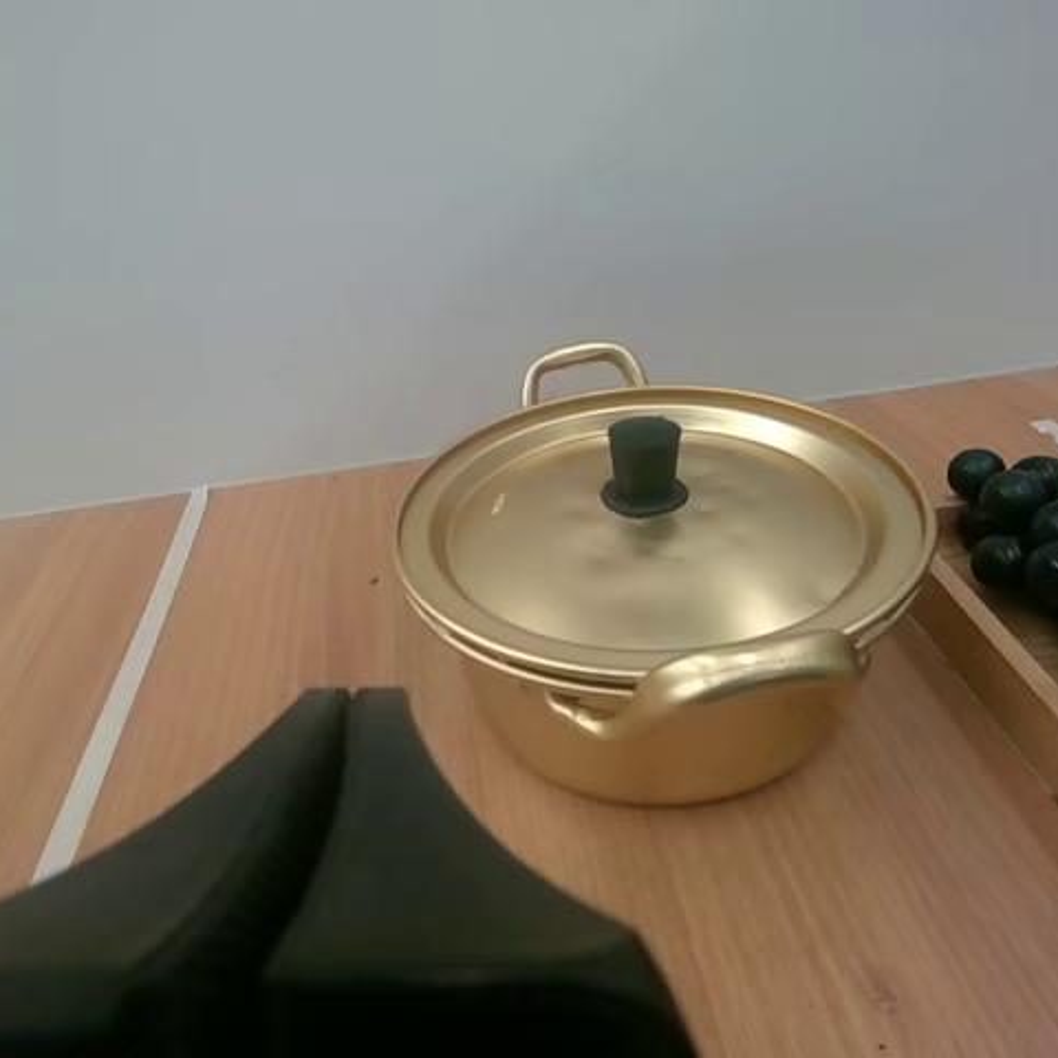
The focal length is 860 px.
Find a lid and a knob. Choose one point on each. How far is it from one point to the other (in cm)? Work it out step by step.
Lid: pixel (737, 552), depth ≈ 25.5 cm
Knob: pixel (642, 468), depth ≈ 26.8 cm
Gap across the image ≈ 3.6 cm
Depth gap = 26.8 - 25.5 = 1.3 cm
Straight-line distance = √(gap across the image² + depth gap²) = √(3.6² + 1.3²) = 3.8 cm
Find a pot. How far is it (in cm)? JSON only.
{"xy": [704, 748], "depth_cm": 23.8}
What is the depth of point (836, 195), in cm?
43.3
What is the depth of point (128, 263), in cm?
43.2
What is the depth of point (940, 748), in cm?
27.4
